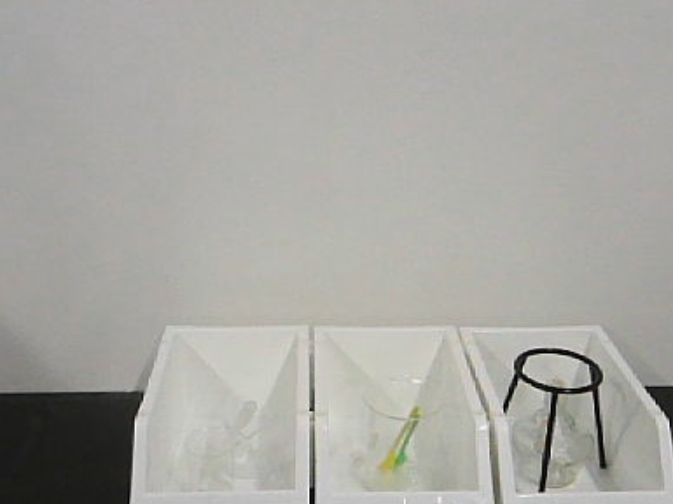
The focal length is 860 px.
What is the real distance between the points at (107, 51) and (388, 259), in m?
0.366
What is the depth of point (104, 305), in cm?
97.2
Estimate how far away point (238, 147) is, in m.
0.904
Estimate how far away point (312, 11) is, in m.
0.852
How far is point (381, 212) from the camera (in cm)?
93.8
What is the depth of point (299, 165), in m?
0.917
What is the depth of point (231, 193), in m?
0.924
